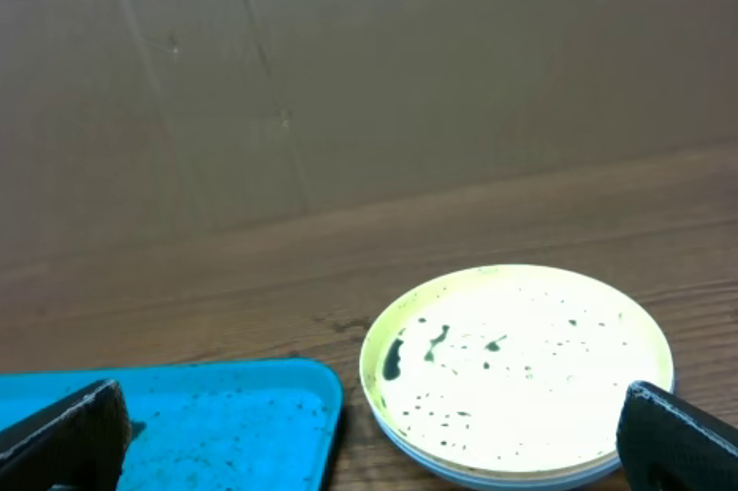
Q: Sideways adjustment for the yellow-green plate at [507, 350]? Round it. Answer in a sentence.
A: Measured sideways from the fingers, the position of the yellow-green plate at [507, 350] is 9 centimetres right.
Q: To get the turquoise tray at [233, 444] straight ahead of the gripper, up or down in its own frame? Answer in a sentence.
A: For pointing at the turquoise tray at [233, 444], the required vertical shift in the gripper's own frame is down.
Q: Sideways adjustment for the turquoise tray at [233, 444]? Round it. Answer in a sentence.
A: Measured sideways from the fingers, the position of the turquoise tray at [233, 444] is 9 centimetres left.
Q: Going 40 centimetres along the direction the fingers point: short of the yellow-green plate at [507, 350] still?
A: no
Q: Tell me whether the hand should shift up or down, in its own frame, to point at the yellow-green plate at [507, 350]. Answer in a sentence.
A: To aim directly at the yellow-green plate at [507, 350], the end effector must shift, in its own frame, down.
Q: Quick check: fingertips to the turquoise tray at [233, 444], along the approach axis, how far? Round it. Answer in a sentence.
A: The gripper's remaining advance to be level with the turquoise tray at [233, 444] is 17 centimetres.
